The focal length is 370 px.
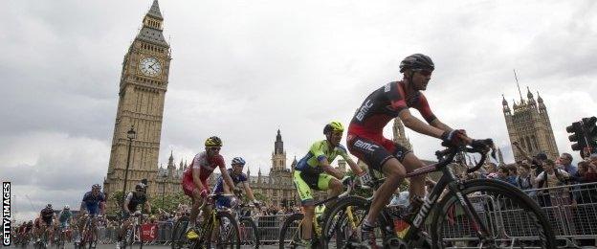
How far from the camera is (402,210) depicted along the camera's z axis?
455 cm

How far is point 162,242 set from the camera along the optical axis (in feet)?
58.1

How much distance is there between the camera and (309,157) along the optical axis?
674 cm

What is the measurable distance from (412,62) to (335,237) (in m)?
2.55

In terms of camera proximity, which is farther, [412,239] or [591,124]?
[591,124]

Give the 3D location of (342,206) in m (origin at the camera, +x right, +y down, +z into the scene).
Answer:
(0.59, 1.10, 5.00)

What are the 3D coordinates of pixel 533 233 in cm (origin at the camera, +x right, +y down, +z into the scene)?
(229, 106, 362)

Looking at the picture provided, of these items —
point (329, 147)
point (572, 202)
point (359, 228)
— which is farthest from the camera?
point (572, 202)

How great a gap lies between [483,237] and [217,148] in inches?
209

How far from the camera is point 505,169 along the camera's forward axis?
33.9 feet

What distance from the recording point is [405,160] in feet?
15.3

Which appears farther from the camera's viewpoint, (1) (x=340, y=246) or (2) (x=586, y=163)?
(2) (x=586, y=163)

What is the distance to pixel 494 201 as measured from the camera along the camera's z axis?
497cm

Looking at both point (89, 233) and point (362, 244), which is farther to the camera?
point (89, 233)

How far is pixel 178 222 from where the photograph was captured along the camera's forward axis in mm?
9117

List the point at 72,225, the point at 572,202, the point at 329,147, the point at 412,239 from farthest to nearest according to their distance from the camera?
1. the point at 72,225
2. the point at 572,202
3. the point at 329,147
4. the point at 412,239

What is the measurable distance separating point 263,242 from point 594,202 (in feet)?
33.0

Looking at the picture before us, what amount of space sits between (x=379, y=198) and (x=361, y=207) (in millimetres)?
735

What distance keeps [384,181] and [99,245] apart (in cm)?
1790

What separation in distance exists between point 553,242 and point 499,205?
1829 millimetres

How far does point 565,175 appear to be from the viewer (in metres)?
8.95

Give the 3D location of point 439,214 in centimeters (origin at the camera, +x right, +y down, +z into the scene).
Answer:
(141, 89, 371)

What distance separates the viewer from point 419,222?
3996mm
